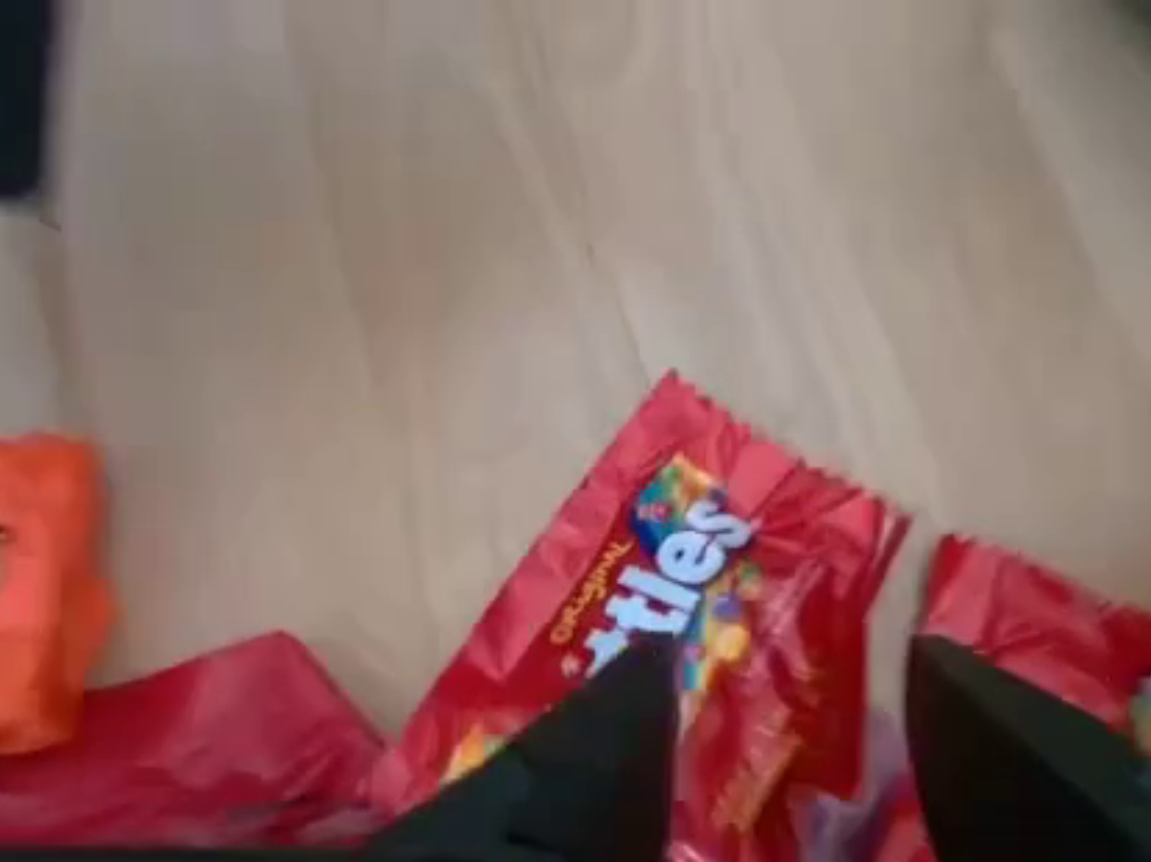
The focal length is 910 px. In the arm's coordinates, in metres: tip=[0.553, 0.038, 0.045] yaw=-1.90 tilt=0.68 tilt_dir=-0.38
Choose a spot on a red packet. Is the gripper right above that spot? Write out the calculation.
Red packet: at (715, 546)
Going straight down, the gripper lands at: (772, 689)
Error right in the image ≈ -0.008 m
Error up in the image ≈ 0.024 m
Image right, in the arm's axes = (cos(yaw), sin(yaw)) = (cos(-1.90), sin(-1.90)) = (-0.323, -0.946)
Image up, in the arm's axes = (-sin(yaw), cos(yaw)) = (0.946, -0.323)
Move = error right × image right + error up × image up = -0.008 × (-0.323, -0.946) + 0.024 × (0.946, -0.323) = (0.025, 0.000) m
Goal = tip + move = (0.553, 0.038) + (0.025, 0.000) = (0.578, 0.038) m
Distance to move = √(0.025² + 0.000²) = 0.025 m
Lined up (within 0.02 m)? 0.025 ≥ 0.02, so no
